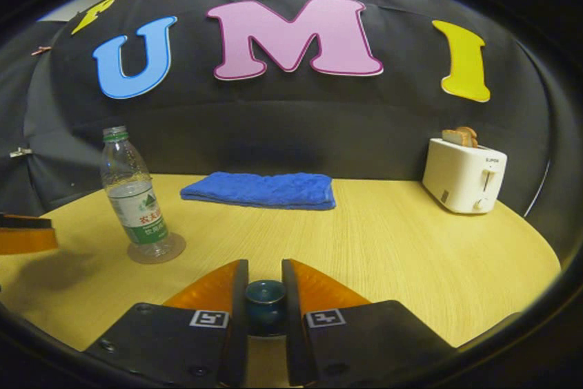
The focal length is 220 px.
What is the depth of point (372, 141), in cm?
47.6
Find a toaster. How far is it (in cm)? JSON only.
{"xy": [453, 179], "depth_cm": 31.8}
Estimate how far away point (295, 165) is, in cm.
55.3
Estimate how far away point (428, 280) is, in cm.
18.9
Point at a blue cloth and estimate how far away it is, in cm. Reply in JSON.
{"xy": [297, 191], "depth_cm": 44.6}
